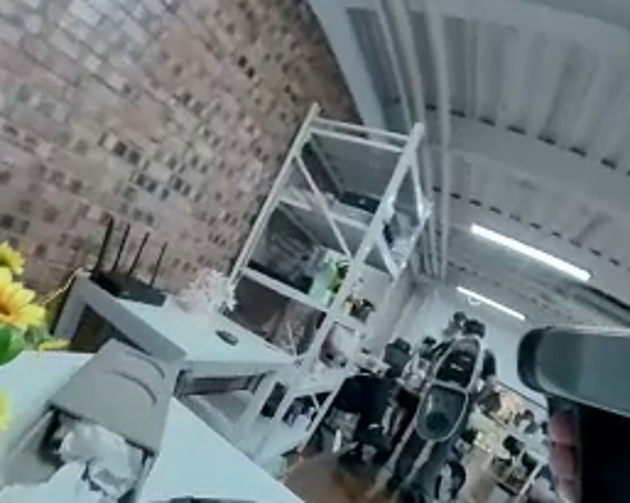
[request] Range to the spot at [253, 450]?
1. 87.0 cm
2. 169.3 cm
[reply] 2. 169.3 cm
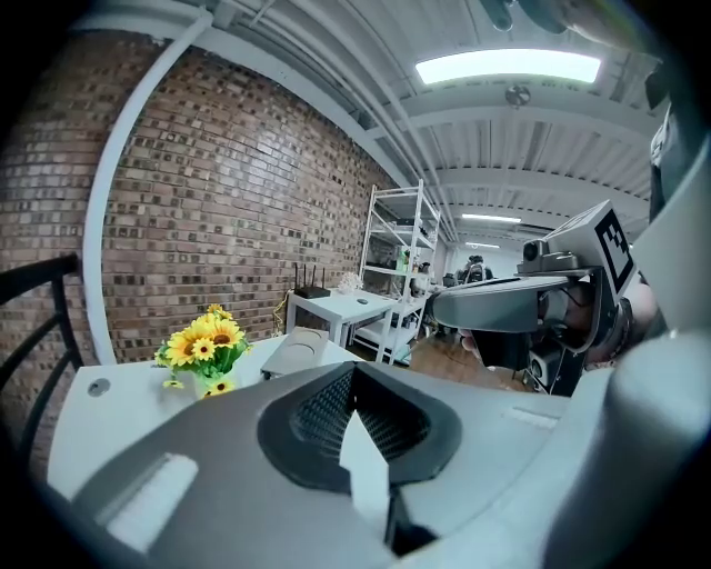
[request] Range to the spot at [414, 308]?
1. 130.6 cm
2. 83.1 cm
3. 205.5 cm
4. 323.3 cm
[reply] 3. 205.5 cm
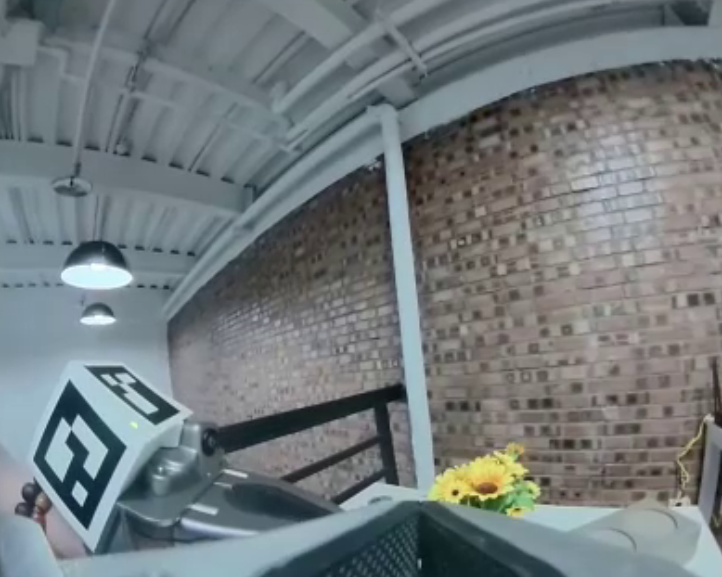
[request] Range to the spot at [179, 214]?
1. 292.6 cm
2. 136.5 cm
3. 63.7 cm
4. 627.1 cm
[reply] 1. 292.6 cm
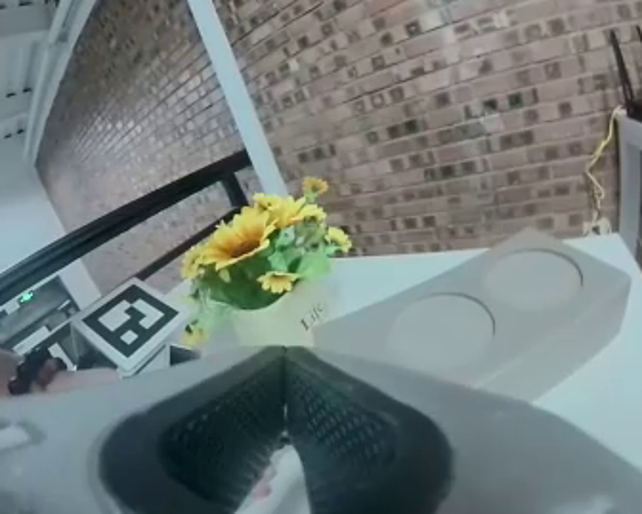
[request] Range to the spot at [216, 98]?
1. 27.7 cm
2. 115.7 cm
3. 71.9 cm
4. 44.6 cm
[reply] 2. 115.7 cm
